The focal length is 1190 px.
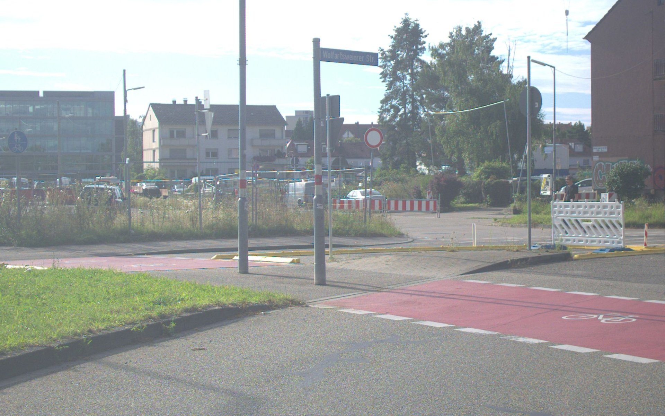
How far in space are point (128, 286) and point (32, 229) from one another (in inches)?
576

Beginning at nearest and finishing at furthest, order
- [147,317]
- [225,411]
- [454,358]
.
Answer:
1. [225,411]
2. [454,358]
3. [147,317]

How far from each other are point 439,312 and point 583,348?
3034mm

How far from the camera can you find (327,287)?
17.2 m

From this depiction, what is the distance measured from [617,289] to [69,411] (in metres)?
10.8

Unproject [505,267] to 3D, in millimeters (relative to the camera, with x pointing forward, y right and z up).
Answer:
(20266, 2990, -1086)

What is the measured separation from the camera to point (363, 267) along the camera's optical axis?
2093 cm

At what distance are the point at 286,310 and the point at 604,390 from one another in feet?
19.1

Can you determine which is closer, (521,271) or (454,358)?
(454,358)

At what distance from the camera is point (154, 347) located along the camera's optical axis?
11.0 m

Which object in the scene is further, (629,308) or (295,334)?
(629,308)

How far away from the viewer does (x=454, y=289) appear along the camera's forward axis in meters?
17.1

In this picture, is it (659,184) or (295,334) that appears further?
(659,184)

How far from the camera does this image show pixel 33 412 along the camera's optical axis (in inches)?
311

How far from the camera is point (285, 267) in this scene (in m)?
21.1

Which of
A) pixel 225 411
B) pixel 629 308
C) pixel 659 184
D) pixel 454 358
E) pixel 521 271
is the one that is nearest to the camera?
pixel 225 411

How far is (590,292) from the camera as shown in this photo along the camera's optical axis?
16.7 m

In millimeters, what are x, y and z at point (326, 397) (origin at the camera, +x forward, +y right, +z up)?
(8568, -29, -1387)

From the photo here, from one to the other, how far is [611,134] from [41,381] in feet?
193

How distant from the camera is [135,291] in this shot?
14.9 m

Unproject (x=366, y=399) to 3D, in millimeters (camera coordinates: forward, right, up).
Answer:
(8449, 257, -1383)

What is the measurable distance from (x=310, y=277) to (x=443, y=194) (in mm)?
50590

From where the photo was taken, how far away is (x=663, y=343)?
37.8 feet
